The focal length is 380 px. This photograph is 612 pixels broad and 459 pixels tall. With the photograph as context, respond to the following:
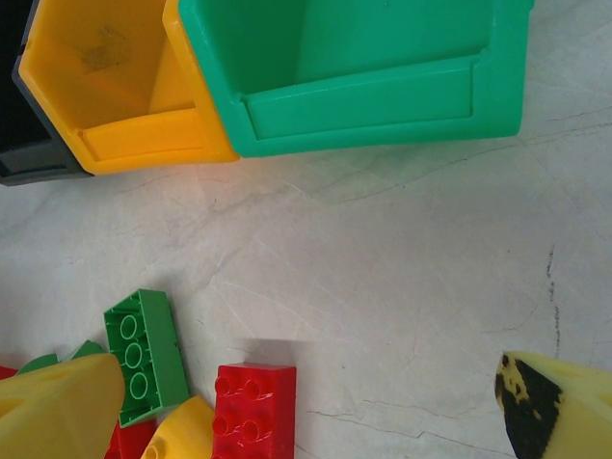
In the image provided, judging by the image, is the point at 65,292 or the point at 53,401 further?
the point at 65,292

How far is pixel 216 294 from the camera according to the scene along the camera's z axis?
0.209m

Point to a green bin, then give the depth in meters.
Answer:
(384, 105), 0.143 meters

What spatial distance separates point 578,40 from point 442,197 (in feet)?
0.266

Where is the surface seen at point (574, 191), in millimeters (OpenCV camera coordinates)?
(101, -14, 142)

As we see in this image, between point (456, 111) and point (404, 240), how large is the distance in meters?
0.058

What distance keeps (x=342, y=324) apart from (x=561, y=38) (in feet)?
0.497

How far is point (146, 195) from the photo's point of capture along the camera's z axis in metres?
0.257

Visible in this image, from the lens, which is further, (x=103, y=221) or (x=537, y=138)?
(x=103, y=221)

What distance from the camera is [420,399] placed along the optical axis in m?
0.150

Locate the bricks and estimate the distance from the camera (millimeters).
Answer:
(146, 356), 197 millimeters

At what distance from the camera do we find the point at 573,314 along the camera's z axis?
13.3 cm

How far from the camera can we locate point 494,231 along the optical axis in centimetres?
15.1

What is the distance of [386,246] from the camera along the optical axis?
0.170m

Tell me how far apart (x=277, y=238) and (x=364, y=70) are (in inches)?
3.84

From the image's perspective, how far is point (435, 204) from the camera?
0.165m

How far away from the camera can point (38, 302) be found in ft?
0.948

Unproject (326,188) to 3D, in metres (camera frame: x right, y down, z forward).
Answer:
(0.010, -0.021, 0.192)

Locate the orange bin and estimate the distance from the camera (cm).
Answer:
(115, 85), 24.6 cm

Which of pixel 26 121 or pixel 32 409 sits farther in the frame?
pixel 26 121
